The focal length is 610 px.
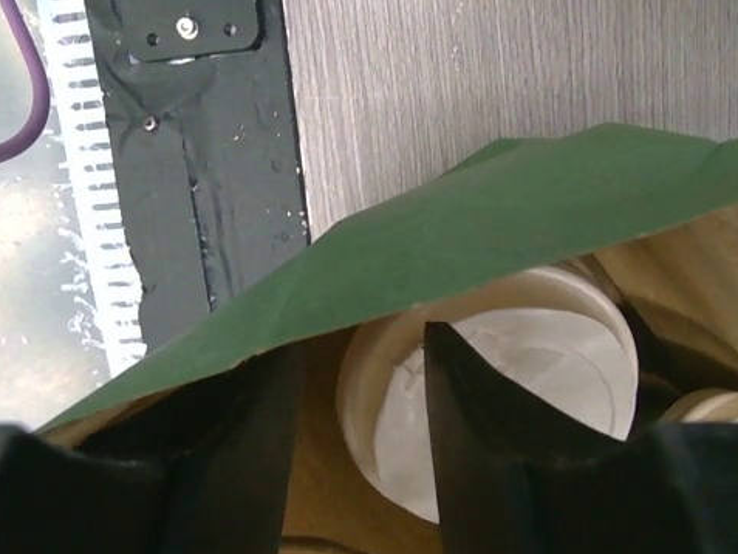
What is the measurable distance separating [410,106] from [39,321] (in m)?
0.246

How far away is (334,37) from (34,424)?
0.954ft

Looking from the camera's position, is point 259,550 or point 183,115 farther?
point 183,115

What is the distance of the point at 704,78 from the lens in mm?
284

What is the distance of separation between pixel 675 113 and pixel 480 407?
0.854ft

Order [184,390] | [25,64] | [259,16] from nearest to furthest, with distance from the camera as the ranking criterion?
1. [184,390]
2. [259,16]
3. [25,64]

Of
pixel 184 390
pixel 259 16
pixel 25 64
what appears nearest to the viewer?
pixel 184 390

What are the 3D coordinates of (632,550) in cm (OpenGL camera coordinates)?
(1.8, -1.8, -4.1)

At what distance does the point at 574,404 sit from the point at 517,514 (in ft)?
0.421

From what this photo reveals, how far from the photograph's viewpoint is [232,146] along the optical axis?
1.039 feet

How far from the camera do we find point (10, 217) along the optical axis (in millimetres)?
339

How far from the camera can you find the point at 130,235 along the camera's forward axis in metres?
0.334

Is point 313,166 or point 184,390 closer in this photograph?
point 184,390

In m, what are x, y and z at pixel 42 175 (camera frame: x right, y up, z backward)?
(-0.180, 0.056, -0.331)

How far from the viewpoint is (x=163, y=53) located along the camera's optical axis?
0.998 ft

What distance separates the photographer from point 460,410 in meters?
0.090

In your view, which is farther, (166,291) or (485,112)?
(166,291)

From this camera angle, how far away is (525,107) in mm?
297

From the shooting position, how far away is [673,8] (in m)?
0.278

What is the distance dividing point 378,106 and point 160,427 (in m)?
0.251

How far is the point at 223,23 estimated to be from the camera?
11.70 inches

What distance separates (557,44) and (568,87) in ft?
0.070

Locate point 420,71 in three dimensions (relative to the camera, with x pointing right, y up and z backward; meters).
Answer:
(0.025, 0.102, -0.298)
